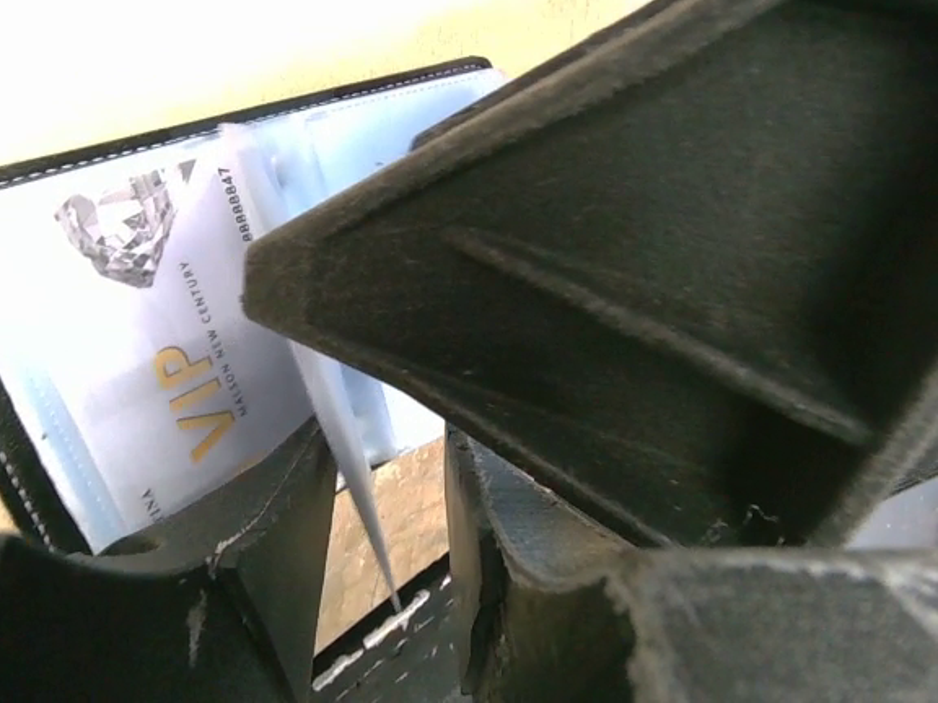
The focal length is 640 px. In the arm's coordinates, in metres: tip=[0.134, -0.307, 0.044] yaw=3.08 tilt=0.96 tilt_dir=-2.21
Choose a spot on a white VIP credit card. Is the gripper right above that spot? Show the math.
White VIP credit card: at (173, 362)
Where the gripper would land: (319, 401)
Error right in the image ≈ -0.042 m
Error up in the image ≈ 0.016 m
Image right, in the arm's axes = (cos(yaw), sin(yaw)) = (cos(3.08), sin(3.08)) = (-0.998, 0.062)
Image up, in the arm's axes = (-sin(yaw), cos(yaw)) = (-0.062, -0.998)
Move = error right × image right + error up × image up = -0.042 × (-0.998, 0.062) + 0.016 × (-0.062, -0.998) = (0.041, -0.019) m
Goal = tip + move = (0.134, -0.307) + (0.041, -0.019) = (0.175, -0.326) m
Length of the move = √(0.041² + (-0.019)²) = 0.045 m
Lined up (within 0.02 m)? 0.045 ≥ 0.02, so no
